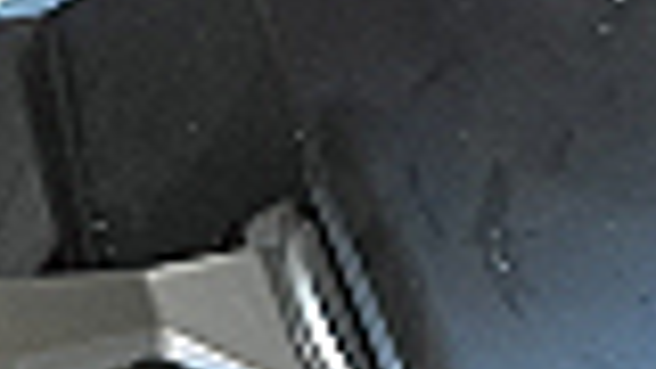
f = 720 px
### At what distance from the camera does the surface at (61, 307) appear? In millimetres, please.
214 mm.

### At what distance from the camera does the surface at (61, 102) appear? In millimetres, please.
549 mm.

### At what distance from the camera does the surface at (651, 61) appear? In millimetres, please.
382 mm.

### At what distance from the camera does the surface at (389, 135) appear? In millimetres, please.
422 mm.

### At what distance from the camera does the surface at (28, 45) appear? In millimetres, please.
554 mm.

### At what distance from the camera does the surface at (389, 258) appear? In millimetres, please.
408 mm.

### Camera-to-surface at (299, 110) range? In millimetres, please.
447 mm.

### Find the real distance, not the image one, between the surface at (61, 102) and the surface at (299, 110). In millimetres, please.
211 mm.

